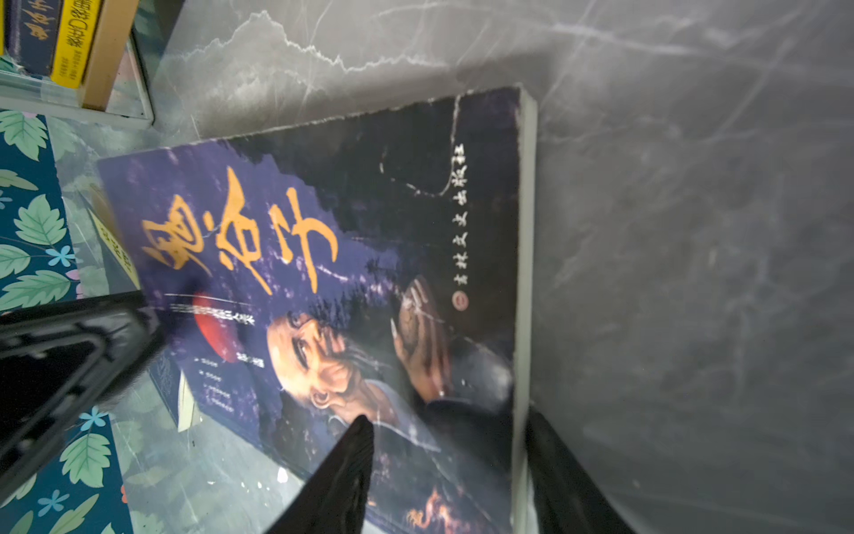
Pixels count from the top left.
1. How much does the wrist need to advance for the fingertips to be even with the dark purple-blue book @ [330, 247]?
0.028 m
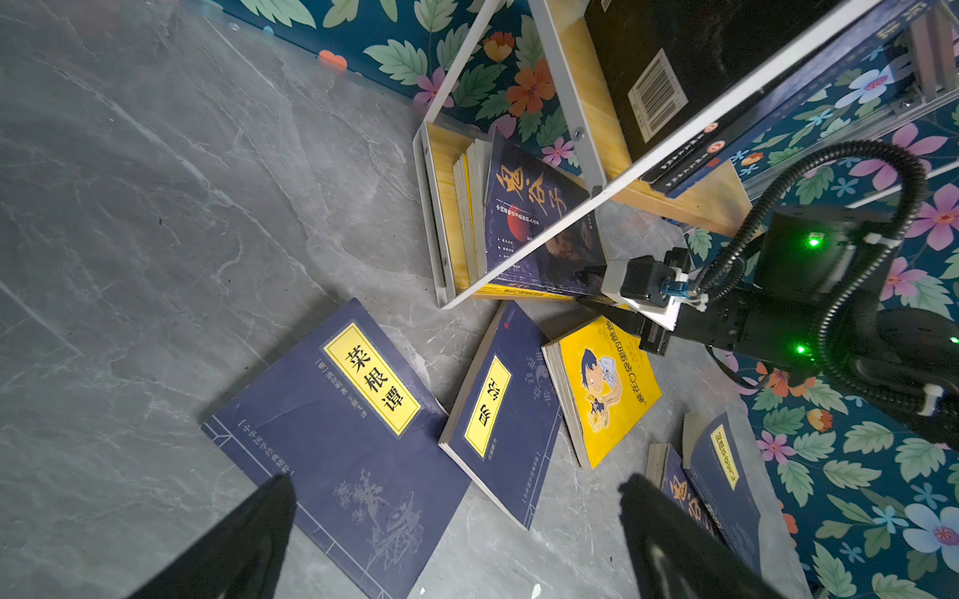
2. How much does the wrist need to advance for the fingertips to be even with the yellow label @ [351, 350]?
0.166 m
